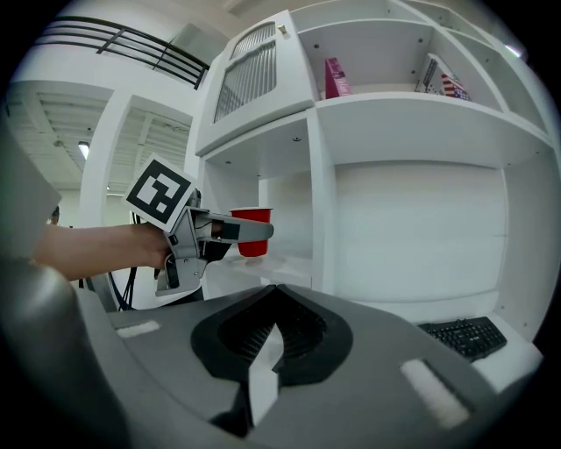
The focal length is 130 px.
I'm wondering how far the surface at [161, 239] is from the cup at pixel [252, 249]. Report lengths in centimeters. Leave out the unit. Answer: 12.4
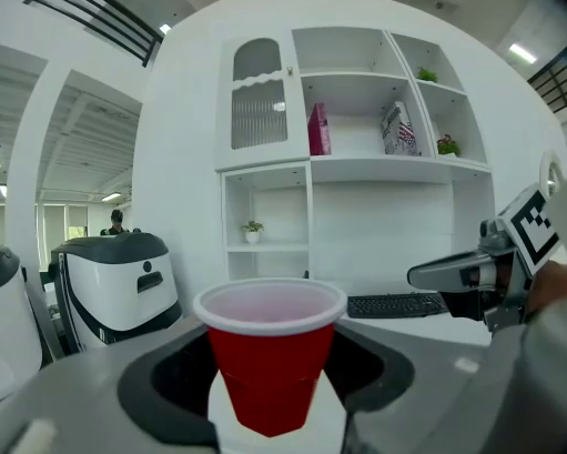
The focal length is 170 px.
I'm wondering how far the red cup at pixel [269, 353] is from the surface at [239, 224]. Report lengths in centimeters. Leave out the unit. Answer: 55.8
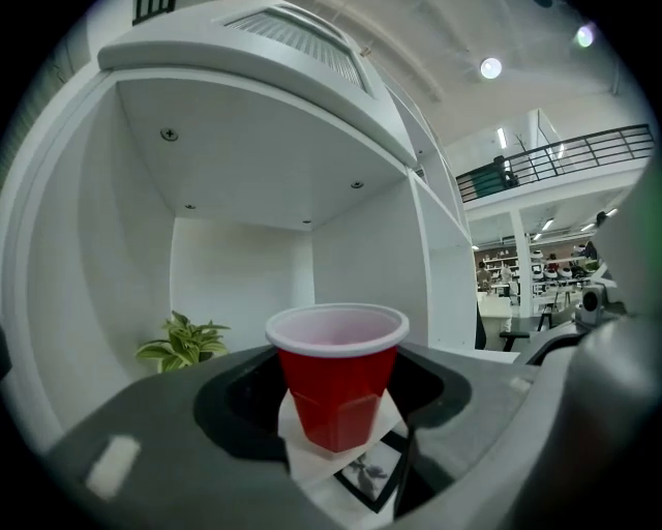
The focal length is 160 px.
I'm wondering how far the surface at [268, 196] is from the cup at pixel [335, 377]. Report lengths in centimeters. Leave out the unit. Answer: 19.4
